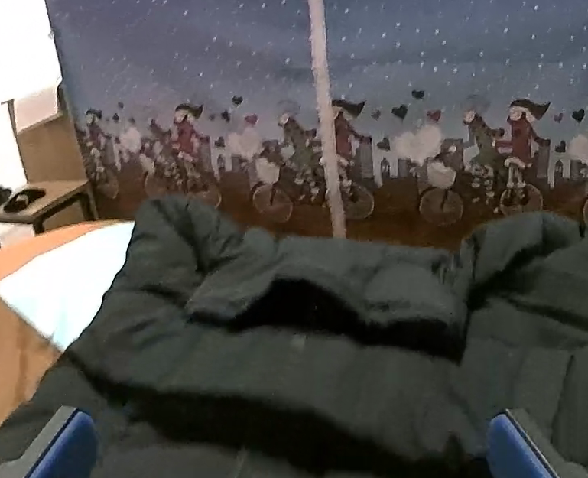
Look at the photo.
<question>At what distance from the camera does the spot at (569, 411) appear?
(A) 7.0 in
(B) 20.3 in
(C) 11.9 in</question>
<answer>(C) 11.9 in</answer>
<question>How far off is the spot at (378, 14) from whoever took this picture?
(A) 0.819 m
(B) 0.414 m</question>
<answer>(A) 0.819 m</answer>
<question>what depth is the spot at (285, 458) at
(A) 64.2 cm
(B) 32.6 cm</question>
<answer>(B) 32.6 cm</answer>
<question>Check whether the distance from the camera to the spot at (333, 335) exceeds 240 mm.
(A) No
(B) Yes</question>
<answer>(B) Yes</answer>
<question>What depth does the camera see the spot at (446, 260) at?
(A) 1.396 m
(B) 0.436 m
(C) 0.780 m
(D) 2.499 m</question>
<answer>(B) 0.436 m</answer>
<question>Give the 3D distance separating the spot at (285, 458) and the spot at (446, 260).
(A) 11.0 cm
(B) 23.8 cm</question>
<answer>(B) 23.8 cm</answer>
